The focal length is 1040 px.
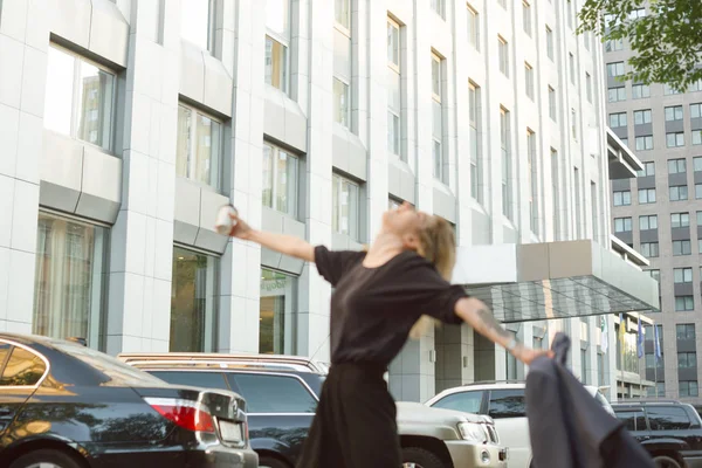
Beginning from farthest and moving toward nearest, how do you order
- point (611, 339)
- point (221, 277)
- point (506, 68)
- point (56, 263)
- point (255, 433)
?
point (611, 339) → point (506, 68) → point (221, 277) → point (56, 263) → point (255, 433)

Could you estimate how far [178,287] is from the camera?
20.0 meters

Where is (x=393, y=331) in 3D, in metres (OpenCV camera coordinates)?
(0.19, 0.44, 4.70)

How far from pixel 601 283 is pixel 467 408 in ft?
47.5

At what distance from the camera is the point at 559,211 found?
46.2 metres

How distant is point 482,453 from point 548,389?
7.54 m

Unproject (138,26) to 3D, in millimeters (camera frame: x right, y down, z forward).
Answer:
(-3812, -3728, 18734)

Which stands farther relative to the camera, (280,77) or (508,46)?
(508,46)

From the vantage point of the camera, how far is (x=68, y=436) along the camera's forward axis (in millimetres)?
7012

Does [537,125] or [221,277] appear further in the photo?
[537,125]

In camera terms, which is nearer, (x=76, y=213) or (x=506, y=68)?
(x=76, y=213)

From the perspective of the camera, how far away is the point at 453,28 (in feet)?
115

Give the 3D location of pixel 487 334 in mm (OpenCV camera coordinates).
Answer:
(554, 407, 4242)

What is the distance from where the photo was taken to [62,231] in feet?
56.3

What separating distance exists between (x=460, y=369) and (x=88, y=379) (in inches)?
1068

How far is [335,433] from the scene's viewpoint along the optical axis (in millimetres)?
4590

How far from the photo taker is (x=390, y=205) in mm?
29109

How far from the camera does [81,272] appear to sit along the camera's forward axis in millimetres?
17438

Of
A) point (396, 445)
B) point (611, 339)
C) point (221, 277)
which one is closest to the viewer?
point (396, 445)

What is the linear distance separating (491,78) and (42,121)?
79.8 ft

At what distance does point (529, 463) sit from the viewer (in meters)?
15.1

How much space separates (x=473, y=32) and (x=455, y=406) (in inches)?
967

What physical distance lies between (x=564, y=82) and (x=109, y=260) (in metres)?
33.8
